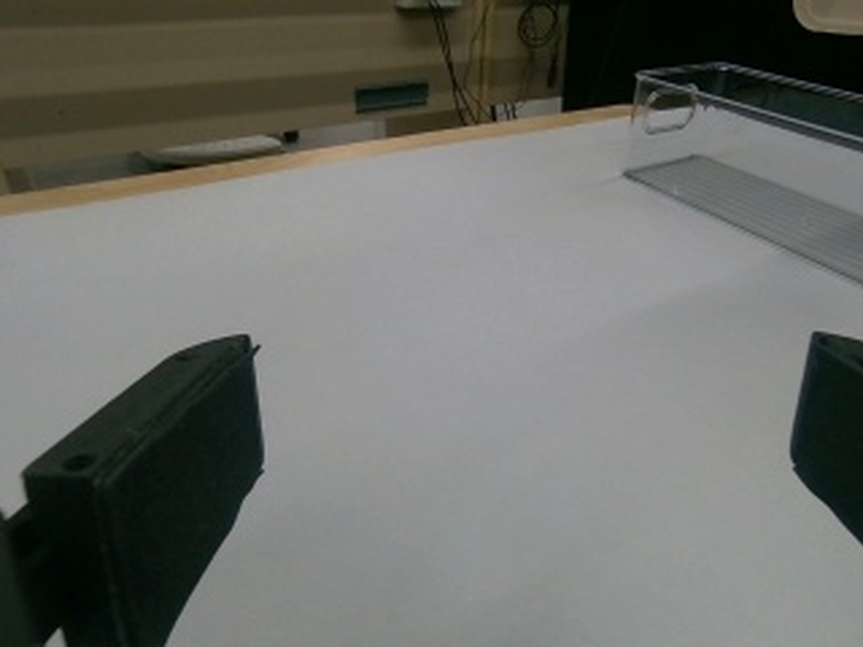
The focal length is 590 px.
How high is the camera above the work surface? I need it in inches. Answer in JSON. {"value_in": 6.1}
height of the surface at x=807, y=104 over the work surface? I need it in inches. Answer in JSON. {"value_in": 2.4}
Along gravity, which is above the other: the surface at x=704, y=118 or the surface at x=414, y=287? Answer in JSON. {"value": "surface at x=704, y=118"}
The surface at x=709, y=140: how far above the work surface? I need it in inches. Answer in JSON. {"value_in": 1.2}
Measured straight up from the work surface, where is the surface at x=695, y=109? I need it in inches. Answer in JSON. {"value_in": 2.1}
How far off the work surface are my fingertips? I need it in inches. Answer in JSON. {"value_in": 3.4}
